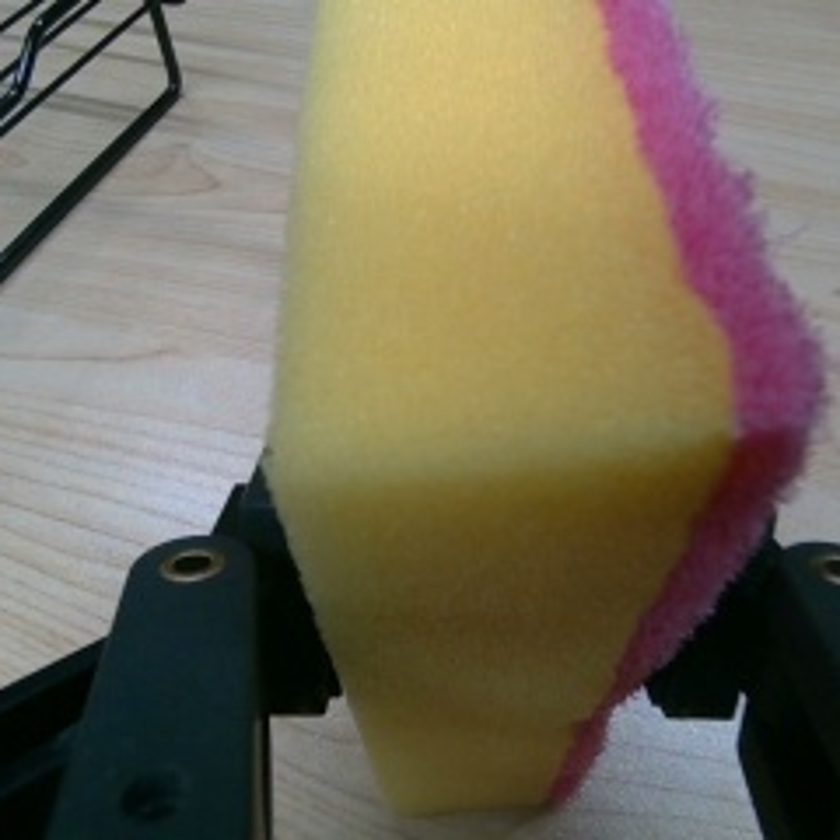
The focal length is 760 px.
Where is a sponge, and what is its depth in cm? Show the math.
Location: (551, 376)
Edge pixels: (274, 406), (817, 406)
Apparent size = 817 - 274 = 543 px
Physical size ~ 2.5 cm
Depth = focal length * physical size / apparent size = 760 * 2.5 / 543 = 3.5 cm
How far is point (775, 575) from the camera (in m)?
0.073
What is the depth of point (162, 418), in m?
0.179
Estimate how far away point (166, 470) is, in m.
0.170
